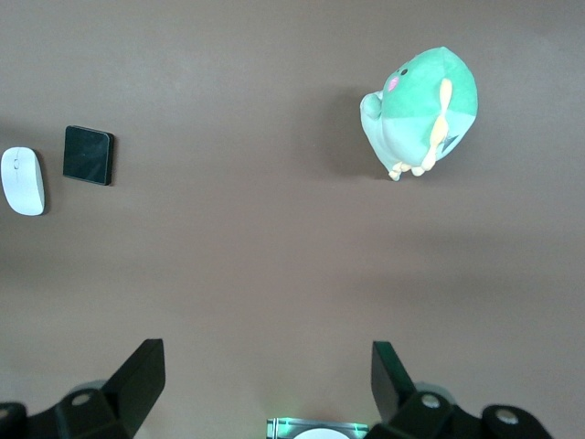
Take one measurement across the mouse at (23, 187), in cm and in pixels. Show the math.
Actual span ~ 11.4 cm
Opposite edges: (16, 146), (28, 215)
Span in pixels = sqrt((28 - 16)**2 + (215 - 146)**2) = 70 px
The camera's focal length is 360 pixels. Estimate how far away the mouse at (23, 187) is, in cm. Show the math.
Depth = focal length * actual span / span in pixels = 360 * 11.4 / 70 = 58.6 cm
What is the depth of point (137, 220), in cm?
59.7
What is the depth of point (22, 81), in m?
0.56
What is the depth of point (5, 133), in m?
0.58
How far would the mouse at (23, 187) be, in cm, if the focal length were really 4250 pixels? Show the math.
Depth = focal length * actual span / span in pixels = 4250 * 11.4 / 70 = 692.1 cm
